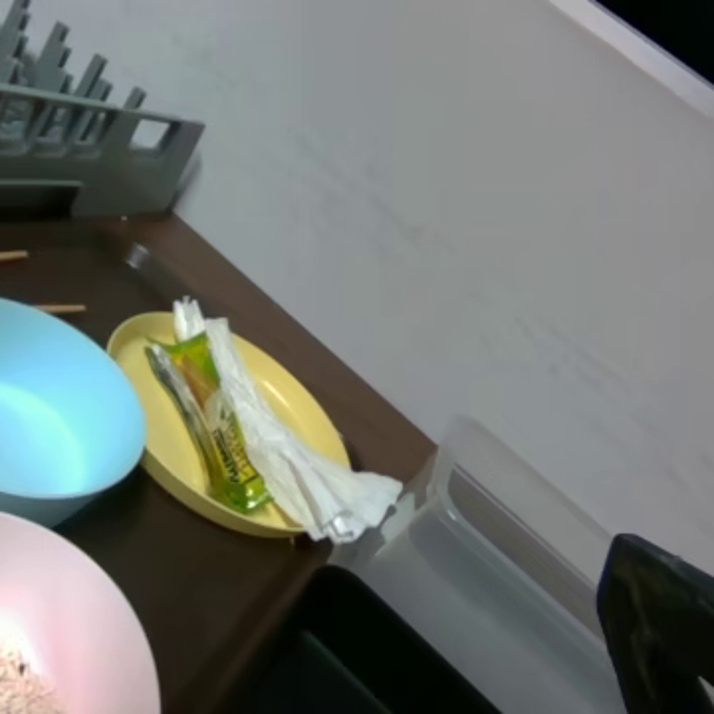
How far does the yellow plate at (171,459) sit to either side of the jaws?
Maybe 0.061 m left.
Give the along-axis distance from the fingertip plane to the yellow plate.
It's 0.243 m.
Does the end effector need a leftward or rightward shift to align with the white bowl at (44,588)?
Left for the white bowl at (44,588).
Robot, how far forward along the gripper's pointing direction is the blue bowl at (4,415) from your fingertips?
About 0.208 m along the axis.
Estimate the left/right move needed to align the gripper with the blue bowl at (4,415).
0.137 m left, roughly.
What forward distance along the gripper's pointing direction separates the fingertips from the white bowl at (44,588)?
0.108 m or so.
